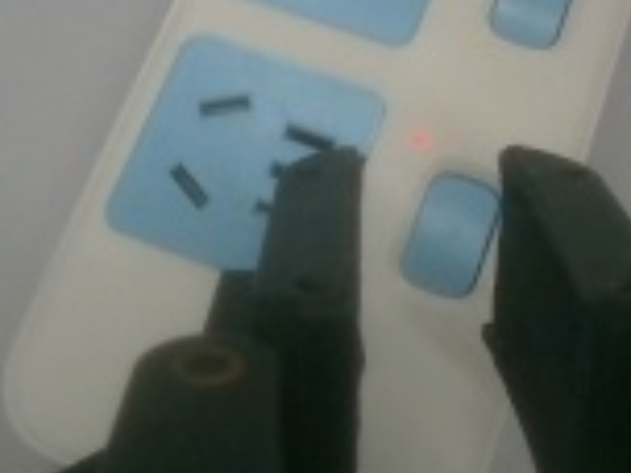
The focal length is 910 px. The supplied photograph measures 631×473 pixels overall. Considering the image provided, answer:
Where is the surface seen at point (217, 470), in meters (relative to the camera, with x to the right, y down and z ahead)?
(-0.006, 0.015, 0.061)

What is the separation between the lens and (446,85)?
139 millimetres

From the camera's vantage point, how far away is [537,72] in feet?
0.456

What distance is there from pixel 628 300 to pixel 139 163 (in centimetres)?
8.7

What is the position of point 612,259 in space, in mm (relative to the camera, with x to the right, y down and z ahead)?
(25, 2, 76)

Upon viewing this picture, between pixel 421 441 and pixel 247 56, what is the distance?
64 millimetres

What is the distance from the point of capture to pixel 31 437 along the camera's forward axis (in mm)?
132

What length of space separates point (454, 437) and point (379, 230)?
0.031 meters

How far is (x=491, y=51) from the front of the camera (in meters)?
0.140

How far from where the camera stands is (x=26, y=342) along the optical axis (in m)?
0.135

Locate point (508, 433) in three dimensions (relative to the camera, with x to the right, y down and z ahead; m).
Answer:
(0.033, 0.033, 0.155)

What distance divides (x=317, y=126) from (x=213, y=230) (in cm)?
2.2

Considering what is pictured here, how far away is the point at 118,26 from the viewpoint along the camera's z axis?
176mm

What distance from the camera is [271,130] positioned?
139 millimetres

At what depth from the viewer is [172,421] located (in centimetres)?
6.6

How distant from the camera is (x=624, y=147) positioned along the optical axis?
0.165m

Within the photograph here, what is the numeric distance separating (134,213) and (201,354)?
0.223ft

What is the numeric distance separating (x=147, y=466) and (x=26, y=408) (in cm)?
7.8
